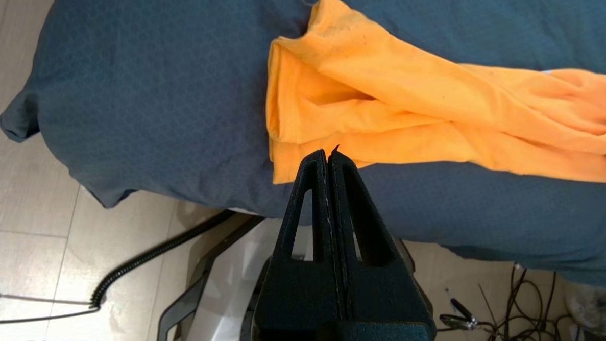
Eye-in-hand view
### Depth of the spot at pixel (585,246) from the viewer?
17.5 inches.

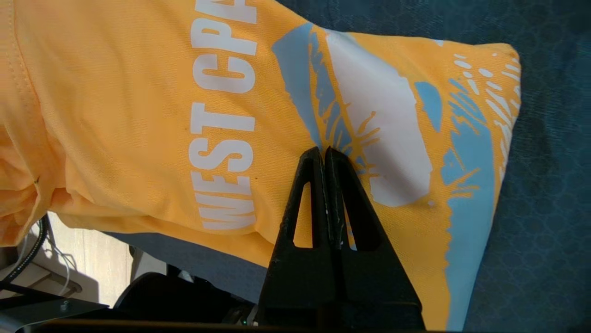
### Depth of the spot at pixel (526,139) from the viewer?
5.7 inches.

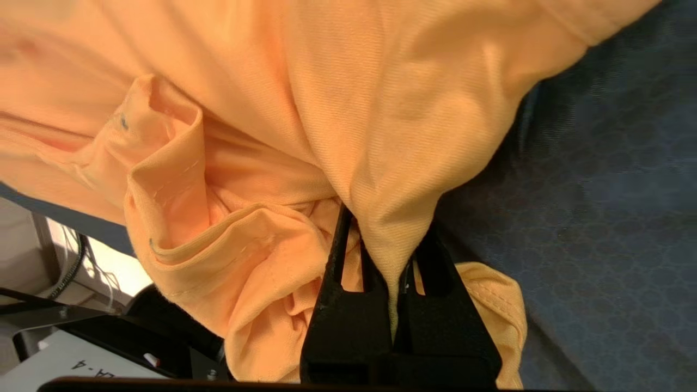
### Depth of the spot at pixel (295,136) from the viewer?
4.5 inches.

